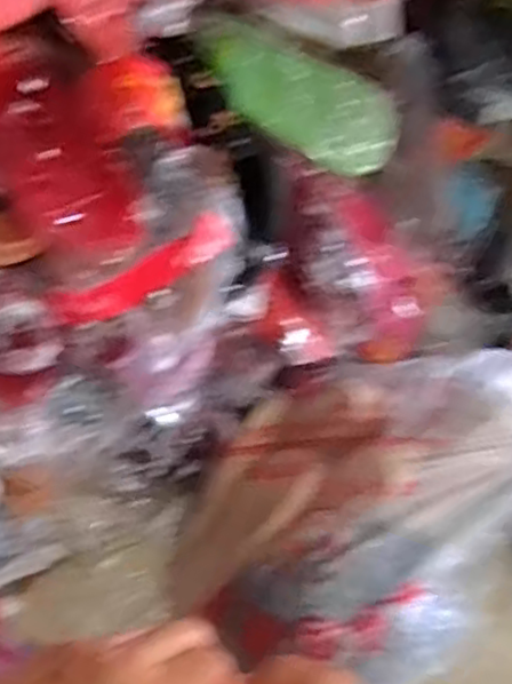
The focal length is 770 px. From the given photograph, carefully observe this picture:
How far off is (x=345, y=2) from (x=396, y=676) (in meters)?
0.722

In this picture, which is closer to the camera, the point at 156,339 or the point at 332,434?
the point at 156,339

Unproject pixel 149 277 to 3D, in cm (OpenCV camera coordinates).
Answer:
(-9.2, -5.5, 66.1)

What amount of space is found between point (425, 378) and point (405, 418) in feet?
0.173

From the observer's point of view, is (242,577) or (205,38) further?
(205,38)

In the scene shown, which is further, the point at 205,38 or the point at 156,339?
the point at 205,38

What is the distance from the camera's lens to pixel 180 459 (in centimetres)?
95.0

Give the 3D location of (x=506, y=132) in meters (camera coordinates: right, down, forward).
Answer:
(0.319, -0.266, 1.029)

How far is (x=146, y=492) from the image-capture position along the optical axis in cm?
91.7

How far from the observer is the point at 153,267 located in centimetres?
66.0

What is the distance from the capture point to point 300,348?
2.643 ft

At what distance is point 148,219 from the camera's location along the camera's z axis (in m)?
0.671

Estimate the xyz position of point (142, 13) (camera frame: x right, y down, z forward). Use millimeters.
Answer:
(-131, -375, 899)

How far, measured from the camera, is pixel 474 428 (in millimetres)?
823

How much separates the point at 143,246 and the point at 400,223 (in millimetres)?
393

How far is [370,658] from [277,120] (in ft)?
1.965

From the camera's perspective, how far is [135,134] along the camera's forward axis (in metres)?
0.667

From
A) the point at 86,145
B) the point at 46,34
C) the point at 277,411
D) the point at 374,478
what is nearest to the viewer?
the point at 86,145

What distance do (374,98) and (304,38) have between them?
0.344ft

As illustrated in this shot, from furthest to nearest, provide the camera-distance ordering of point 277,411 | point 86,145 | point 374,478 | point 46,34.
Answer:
1. point 277,411
2. point 374,478
3. point 46,34
4. point 86,145

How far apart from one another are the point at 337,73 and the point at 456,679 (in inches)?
28.20

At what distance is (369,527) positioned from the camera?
794 millimetres

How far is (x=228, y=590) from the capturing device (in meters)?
0.814
